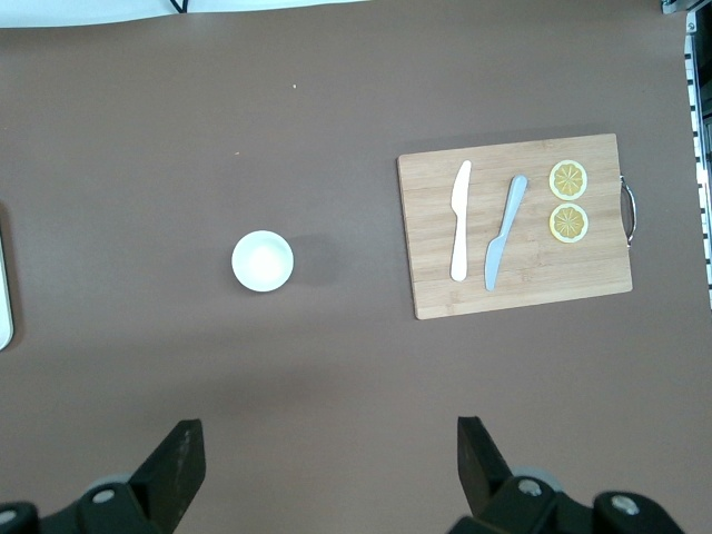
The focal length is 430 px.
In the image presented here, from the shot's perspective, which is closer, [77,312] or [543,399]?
[77,312]

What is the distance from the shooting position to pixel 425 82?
62.7 cm

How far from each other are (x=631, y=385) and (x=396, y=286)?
0.392 m

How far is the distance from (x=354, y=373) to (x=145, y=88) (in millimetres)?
504

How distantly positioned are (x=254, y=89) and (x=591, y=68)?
0.502m

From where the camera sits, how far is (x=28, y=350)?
1.969ft

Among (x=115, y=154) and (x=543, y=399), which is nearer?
(x=115, y=154)

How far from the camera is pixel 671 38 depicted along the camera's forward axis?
25.51 inches

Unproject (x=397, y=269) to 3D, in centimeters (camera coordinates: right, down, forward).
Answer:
(5.7, 0.2, 62.8)

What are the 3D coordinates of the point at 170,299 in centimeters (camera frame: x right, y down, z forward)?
(-26.7, 4.4, 61.1)

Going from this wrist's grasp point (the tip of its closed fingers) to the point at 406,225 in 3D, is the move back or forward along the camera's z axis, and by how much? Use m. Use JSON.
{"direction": "forward", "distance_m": 0.450}

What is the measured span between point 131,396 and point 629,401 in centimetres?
73.8

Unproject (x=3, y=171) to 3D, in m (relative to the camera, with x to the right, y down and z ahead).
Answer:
(-0.495, -0.135, 0.595)

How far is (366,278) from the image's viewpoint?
2.054 feet

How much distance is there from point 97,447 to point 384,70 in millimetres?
680

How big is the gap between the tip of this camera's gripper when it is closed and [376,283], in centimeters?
46.6

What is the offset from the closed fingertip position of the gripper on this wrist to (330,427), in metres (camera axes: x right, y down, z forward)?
(-0.029, 0.172, 0.462)

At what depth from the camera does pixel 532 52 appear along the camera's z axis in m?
0.636

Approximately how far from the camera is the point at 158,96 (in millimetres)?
606

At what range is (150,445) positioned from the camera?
61.1cm

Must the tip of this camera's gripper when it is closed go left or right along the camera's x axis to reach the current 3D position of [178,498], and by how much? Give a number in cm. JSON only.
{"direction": "left", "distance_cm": 4.3}

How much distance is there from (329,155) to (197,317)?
0.300 m

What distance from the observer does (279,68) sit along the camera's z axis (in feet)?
2.018

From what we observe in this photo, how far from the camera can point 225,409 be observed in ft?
2.023

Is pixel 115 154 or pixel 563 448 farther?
pixel 563 448
